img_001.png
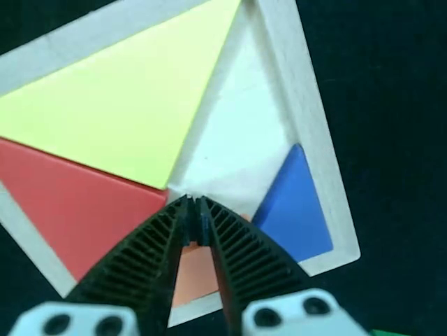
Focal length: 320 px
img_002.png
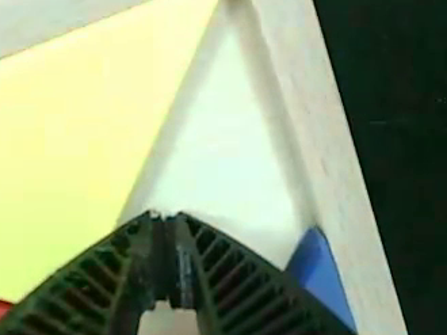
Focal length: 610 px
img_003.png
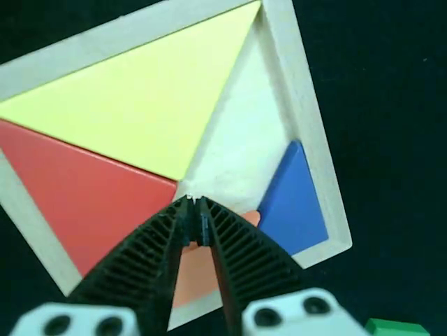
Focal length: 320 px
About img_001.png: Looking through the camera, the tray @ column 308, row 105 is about 12 centimetres away.
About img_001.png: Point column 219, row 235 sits 11 centimetres from the camera.
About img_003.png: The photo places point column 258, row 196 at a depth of 15 centimetres.
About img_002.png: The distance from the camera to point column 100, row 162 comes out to 12 centimetres.
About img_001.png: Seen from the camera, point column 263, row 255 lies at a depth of 10 centimetres.
